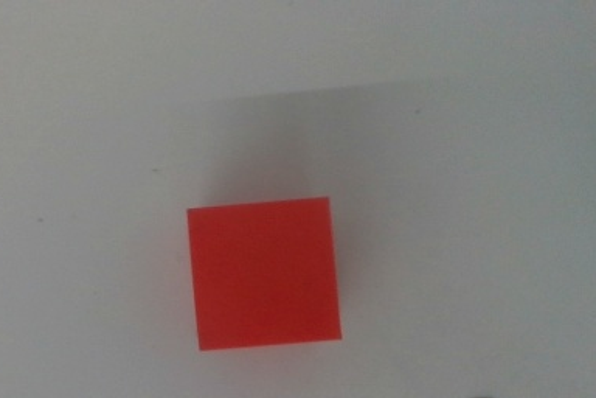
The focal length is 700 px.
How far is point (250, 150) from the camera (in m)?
0.291
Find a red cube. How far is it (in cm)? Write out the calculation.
Position in the image: (263, 272)
Endpoints: (258, 202), (270, 346)
Size in pixels = √((270 - 258)² + (346 - 202)²) = 144 px
Physical size ≈ 4.9 cm
Distance = focal length · physical size / size in pixels = 700 · 4.9 / 144 = 23.8 cm
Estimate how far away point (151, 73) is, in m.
0.293
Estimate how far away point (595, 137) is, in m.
0.288
